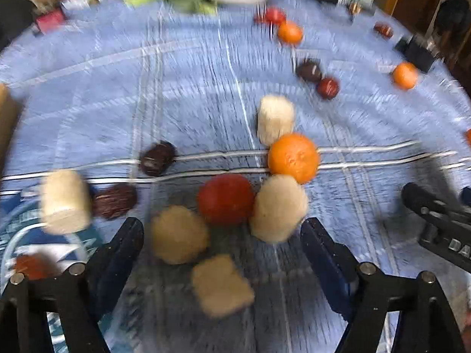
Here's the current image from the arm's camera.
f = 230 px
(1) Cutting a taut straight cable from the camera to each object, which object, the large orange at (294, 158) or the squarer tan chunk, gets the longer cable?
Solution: the large orange
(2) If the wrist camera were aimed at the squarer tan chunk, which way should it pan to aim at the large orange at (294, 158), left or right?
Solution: right
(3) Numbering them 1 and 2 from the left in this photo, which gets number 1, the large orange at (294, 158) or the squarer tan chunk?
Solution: the squarer tan chunk
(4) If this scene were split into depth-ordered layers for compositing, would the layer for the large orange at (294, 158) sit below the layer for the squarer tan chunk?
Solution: yes
